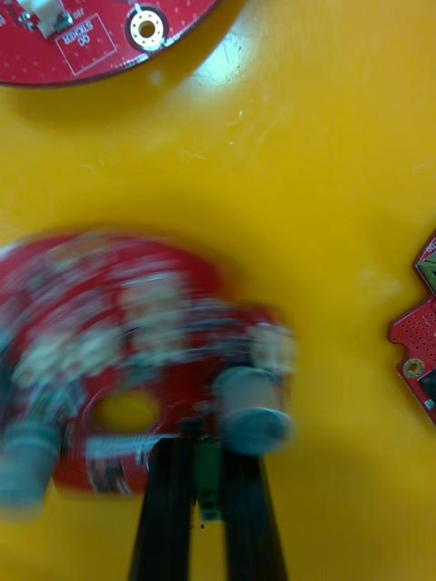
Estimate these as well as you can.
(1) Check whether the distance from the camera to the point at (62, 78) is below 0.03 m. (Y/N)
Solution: N
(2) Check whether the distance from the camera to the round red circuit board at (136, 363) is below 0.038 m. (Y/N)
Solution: N
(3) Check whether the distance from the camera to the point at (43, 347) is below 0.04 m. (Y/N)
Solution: N
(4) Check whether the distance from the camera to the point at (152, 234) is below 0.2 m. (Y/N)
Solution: Y
